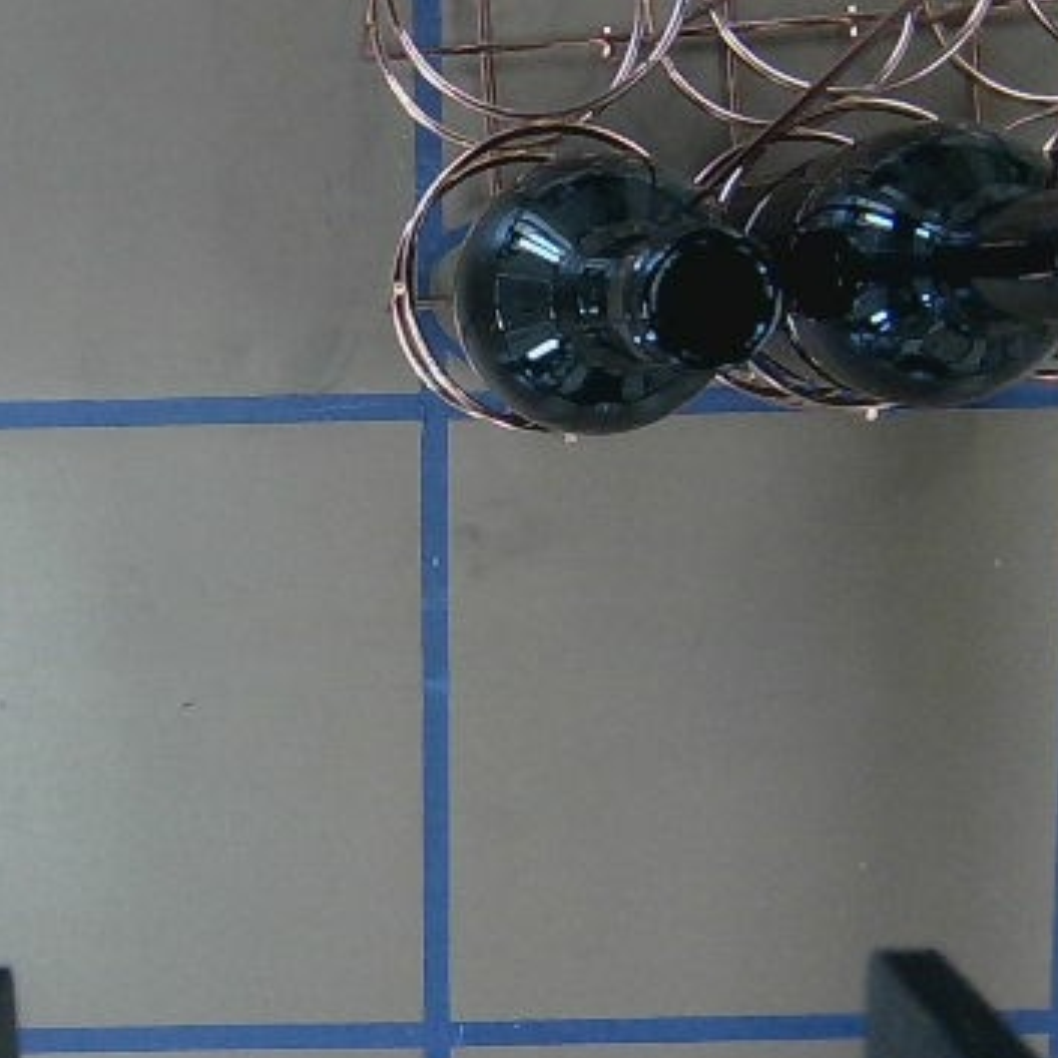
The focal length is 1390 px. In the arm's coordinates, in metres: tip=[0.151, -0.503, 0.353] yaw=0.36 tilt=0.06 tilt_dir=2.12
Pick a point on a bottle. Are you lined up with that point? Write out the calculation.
Bottle: at (939, 269)
Going straight down, the gripper lands at: (376, 603)
Offset right in the image ≈ 0.128 m
Offset up in the image ≈ 0.099 m
Image right, in the arm's axes = (cos(yaw), sin(yaw)) = (cos(0.36), sin(0.36)) = (0.936, 0.352)
Image up, in the arm's axes = (-sin(yaw), cos(yaw)) = (-0.352, 0.936)
Move = offset right × image right + offset up × image up = 0.128 × (0.936, 0.352) + 0.099 × (-0.352, 0.936) = (0.085, 0.138) m
New position = tip + move = (0.151, -0.503) + (0.085, 0.138) = (0.236, -0.365) m
Distance to move = √(0.085² + 0.138²) = 0.162 m
Lined up (within 0.02 m)? 0.162 ≥ 0.02, so no
